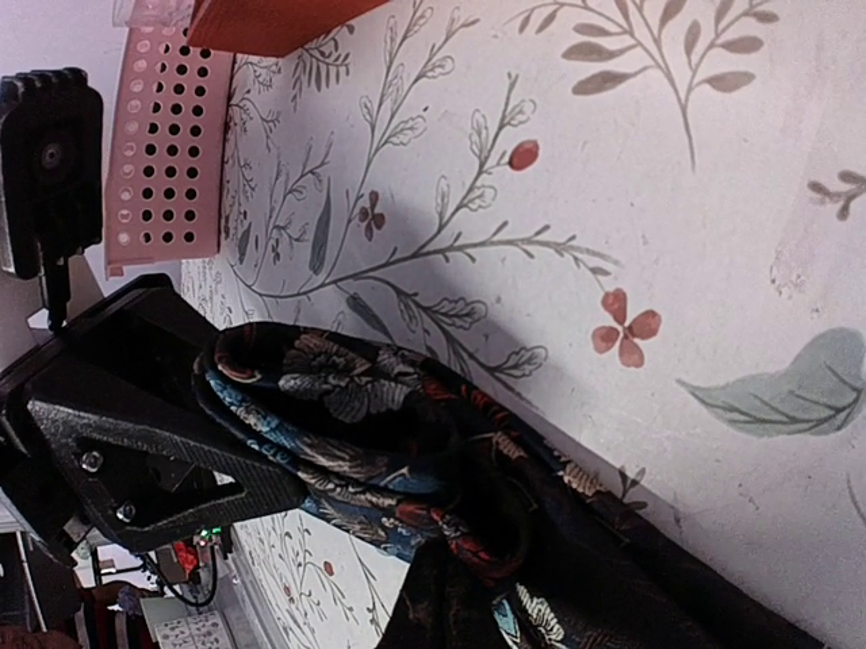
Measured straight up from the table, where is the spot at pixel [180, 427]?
About 5.7cm

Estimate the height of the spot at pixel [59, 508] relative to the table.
About 10.2cm

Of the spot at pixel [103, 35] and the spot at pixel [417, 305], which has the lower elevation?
The spot at pixel [417, 305]

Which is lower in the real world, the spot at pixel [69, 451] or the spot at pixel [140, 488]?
The spot at pixel [140, 488]

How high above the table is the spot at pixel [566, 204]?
About 0.0cm

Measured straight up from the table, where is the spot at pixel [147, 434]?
About 6.5cm

